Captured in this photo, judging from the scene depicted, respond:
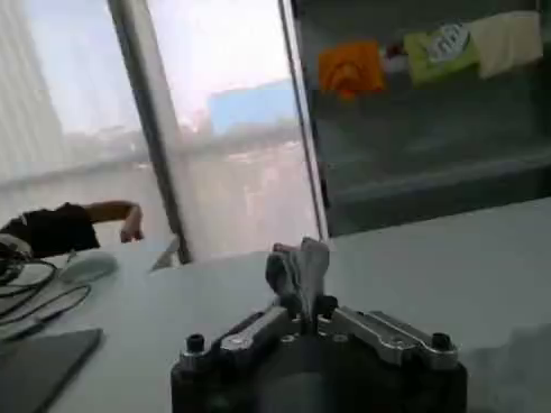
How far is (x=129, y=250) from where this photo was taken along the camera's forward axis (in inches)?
31.79

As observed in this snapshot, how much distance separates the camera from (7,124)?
1888 mm

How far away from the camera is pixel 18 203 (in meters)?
1.989

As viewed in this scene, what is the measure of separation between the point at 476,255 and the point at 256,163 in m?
1.399

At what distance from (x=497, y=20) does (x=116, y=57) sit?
1.567m

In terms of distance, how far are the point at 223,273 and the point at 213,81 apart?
1.344 meters

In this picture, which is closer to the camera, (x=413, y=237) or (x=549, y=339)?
(x=549, y=339)

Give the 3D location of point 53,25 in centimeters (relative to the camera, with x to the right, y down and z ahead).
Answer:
(-103.3, -84.3, 174.4)

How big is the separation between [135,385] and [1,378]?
0.533ft

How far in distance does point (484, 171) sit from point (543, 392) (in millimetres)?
1012

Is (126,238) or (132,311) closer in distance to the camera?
(132,311)

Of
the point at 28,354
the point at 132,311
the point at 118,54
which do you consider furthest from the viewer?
the point at 118,54

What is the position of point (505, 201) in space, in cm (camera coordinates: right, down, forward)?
(97.1, -2.1, 152.9)

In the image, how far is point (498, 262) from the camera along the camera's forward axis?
1.473 ft

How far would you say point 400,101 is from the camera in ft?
4.876

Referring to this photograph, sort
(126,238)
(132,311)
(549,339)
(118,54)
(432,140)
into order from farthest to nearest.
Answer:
(118,54) → (432,140) → (126,238) → (132,311) → (549,339)

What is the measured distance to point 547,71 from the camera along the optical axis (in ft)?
4.669

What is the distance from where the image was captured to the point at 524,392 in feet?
0.865

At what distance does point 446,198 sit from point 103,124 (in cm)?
163.8

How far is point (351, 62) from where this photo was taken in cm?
107.3

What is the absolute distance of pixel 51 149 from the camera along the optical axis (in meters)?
1.902

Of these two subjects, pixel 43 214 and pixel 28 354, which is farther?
pixel 43 214

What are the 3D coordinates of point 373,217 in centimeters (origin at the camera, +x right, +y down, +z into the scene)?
(42.1, 4.6, 158.4)
